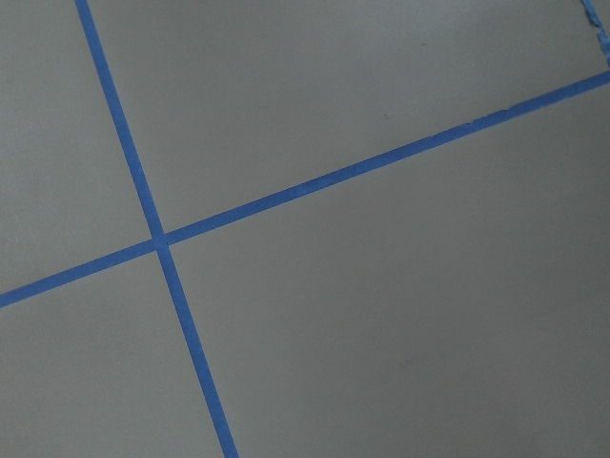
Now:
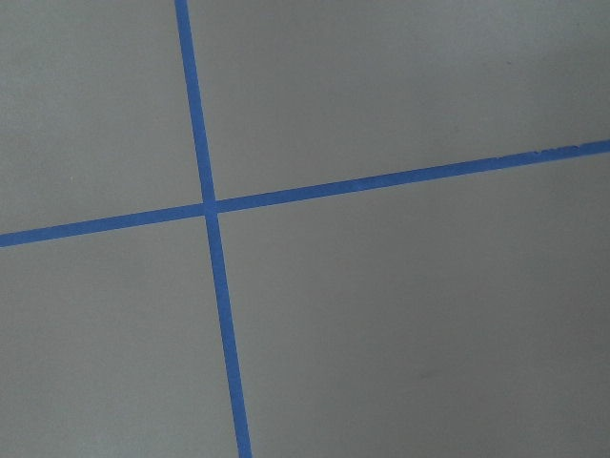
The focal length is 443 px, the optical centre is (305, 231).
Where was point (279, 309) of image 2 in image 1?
[248, 329]
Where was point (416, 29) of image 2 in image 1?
[327, 30]
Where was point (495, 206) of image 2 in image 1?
[439, 183]
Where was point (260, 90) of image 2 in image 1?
[188, 117]
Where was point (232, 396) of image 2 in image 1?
[217, 427]
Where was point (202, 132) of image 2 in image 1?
[139, 169]
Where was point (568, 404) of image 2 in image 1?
[555, 364]
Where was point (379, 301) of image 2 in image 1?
[346, 299]
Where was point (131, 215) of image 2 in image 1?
[82, 265]
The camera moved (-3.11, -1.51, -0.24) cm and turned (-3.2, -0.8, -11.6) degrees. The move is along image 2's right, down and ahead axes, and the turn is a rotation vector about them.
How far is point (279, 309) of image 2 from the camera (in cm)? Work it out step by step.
Match in image 1: (248, 329)
Lens distortion: small
Corrected for the turn = (248, 329) rotated by (3.2, 0.8, 11.6) degrees = (239, 291)
Shift in x = 239 − 279 = -40 px
Pixels from centre = 239 − 305 = -66 px
Depth = (focal length × move right − pixels from centre × move ahead) ÷ shift = (443 × (-3.11) − (-66) × (-0.24)) ÷ (-40) = (-1377.73 − 15.84) ÷ (-40) = -1393.57 ÷ (-40) = 34.8 cm
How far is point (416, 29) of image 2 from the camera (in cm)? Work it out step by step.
Match in image 1: (327, 30)
Lens distortion: small
Corrected for the turn = (327, 30) rotated by (3.2, 0.8, 11.6) degrees = (378, 9)
Shift in x = 378 − 416 = -38 px
Pixels from centre = 378 − 305 = 73 px
Depth = (focal length × move right − pixels from centre × move ahead) ÷ shift = (443 × (-3.11) − 73 × (-0.24)) ÷ (-38) = (-1377.73 − (-17.52)) ÷ (-38) = -1360.21 ÷ (-38) = 35.8 cm
